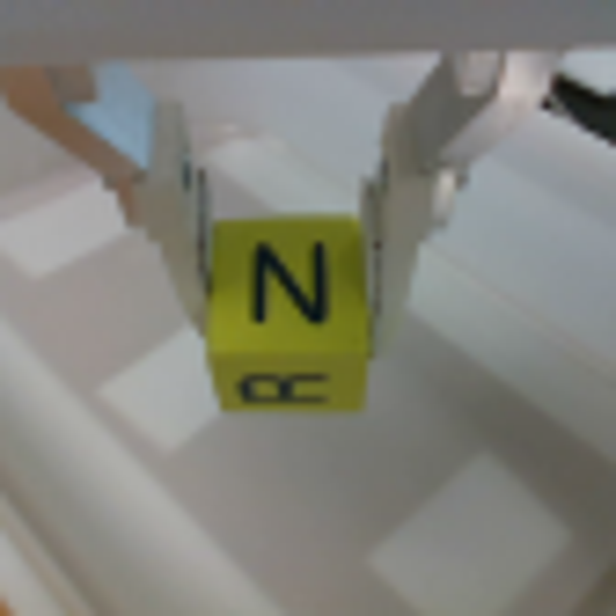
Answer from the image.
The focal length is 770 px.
(1) does pixel (84,473) sit further than 22 cm away from the lens
Answer yes or no.
Solution: yes
(2) Which is further into the scene, pixel (253,165) or pixel (297,517)? Reply in plain English.
Solution: Pixel (253,165), by depth.
(3) How far apart, point to point, are pixel (297,517) and pixel (546,502)? Reply in plain English.
Solution: Around 11.0 cm.
